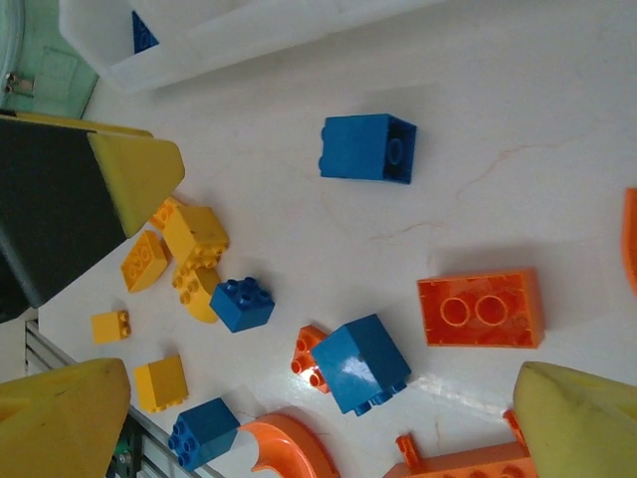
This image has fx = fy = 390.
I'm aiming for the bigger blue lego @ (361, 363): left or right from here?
right
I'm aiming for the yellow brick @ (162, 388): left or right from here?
left
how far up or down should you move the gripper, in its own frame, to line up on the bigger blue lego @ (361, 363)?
down by 7.3 cm
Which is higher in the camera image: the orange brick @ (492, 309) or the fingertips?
the orange brick @ (492, 309)
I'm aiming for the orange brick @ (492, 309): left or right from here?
right
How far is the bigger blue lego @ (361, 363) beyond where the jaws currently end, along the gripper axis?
8.0 cm
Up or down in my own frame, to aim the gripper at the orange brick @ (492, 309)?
down
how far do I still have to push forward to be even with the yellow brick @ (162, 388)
17.7 cm
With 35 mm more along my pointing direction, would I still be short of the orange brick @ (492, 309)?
yes
